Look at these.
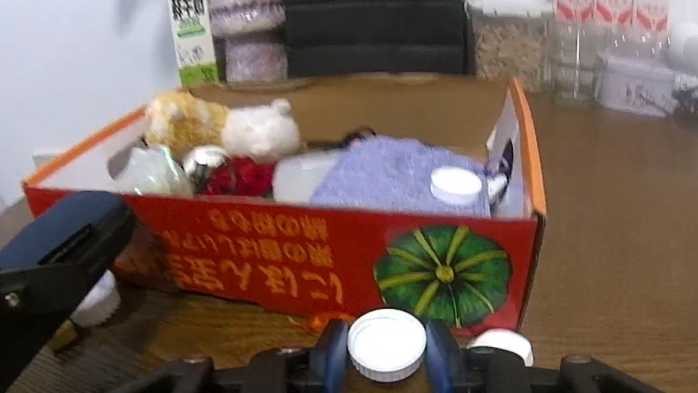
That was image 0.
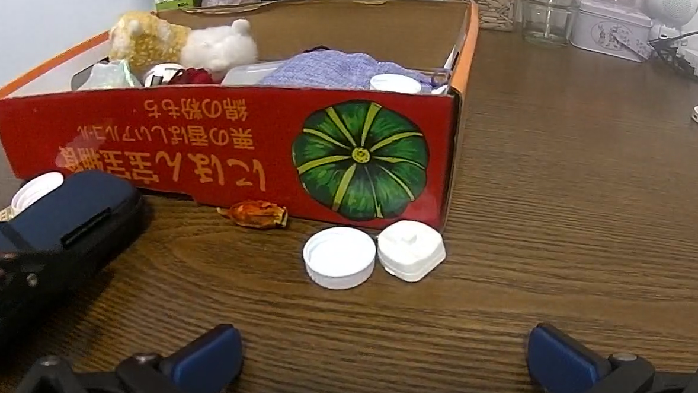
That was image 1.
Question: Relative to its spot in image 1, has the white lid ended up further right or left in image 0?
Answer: Right

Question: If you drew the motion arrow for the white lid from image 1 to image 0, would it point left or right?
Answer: Right

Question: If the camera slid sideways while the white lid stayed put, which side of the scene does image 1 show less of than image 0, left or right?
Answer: Left

